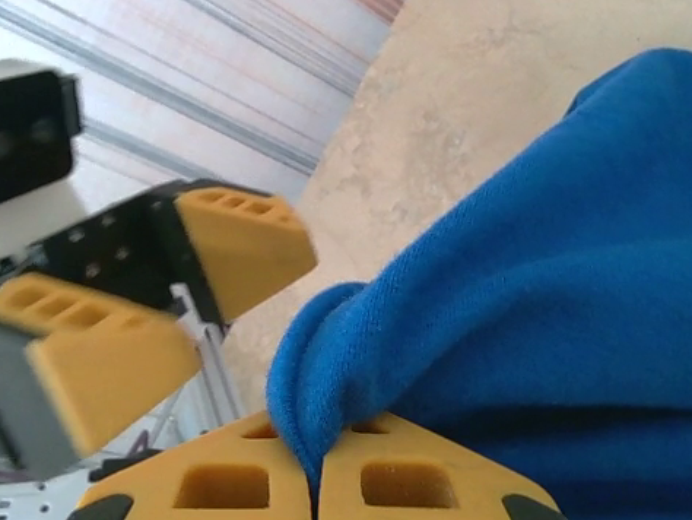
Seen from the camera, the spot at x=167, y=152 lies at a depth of 675 mm.
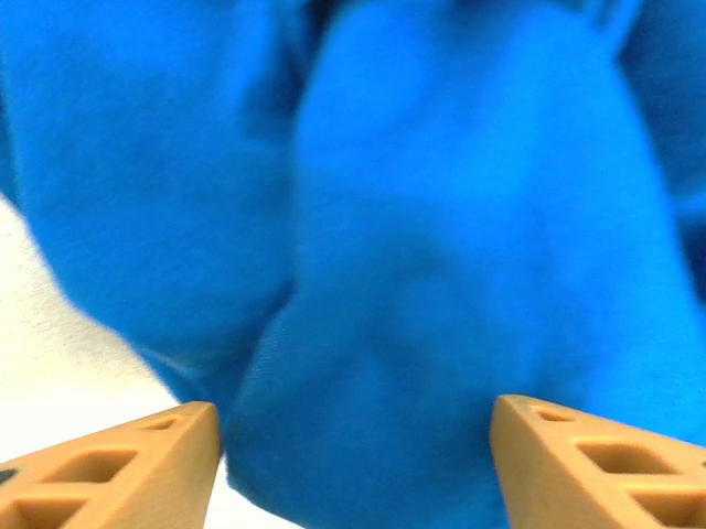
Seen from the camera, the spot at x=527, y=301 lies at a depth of 92 mm.
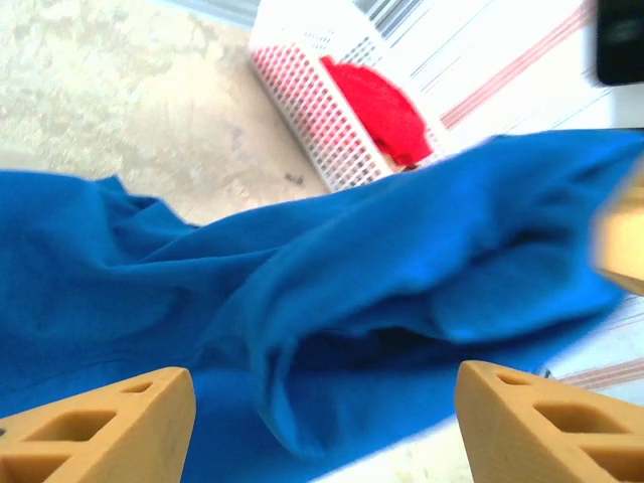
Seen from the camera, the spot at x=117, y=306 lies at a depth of 238 mm.
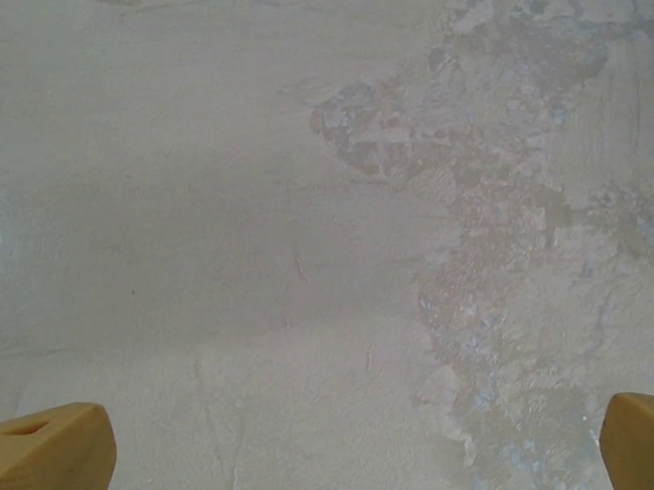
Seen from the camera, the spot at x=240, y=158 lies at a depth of 306 mm.
